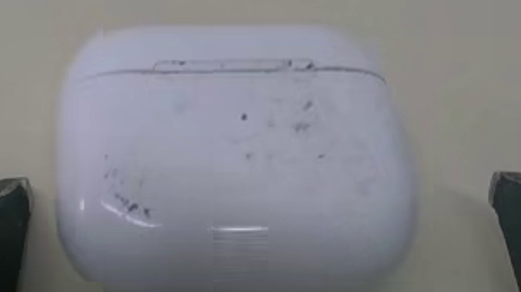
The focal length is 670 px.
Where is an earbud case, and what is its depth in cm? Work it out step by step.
Position in the image: (238, 165)
Opposite edges: (55, 169), (413, 169)
Span in the image = 413 - 55 = 358 px
True span ≈ 4.8 cm
Depth = focal length · true span / span in the image = 670 · 4.8 / 358 = 9.0 cm
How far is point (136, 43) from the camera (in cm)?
9.7
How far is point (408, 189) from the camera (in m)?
0.089
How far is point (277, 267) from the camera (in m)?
0.085
